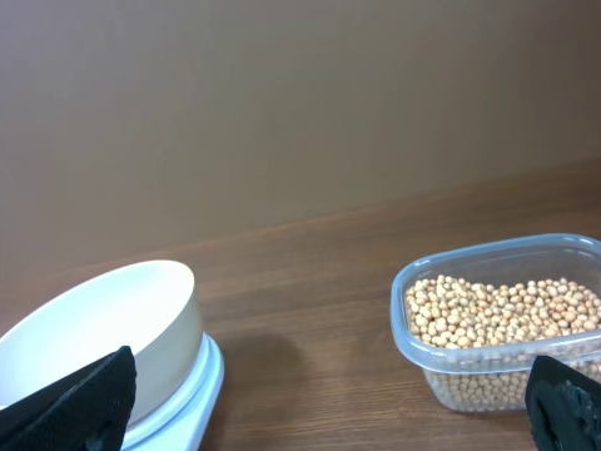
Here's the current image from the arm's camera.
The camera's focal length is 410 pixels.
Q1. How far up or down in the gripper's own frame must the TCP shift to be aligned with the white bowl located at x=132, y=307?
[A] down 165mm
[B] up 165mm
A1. [A]

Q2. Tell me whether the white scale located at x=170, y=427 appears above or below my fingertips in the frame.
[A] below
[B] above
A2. [A]

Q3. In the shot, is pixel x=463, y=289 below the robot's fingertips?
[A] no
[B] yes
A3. [A]

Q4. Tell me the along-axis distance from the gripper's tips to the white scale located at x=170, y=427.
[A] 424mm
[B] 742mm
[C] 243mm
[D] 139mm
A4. [D]

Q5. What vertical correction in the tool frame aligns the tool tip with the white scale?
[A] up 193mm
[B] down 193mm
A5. [B]

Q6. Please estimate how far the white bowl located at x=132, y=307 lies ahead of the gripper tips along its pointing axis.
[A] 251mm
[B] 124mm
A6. [A]

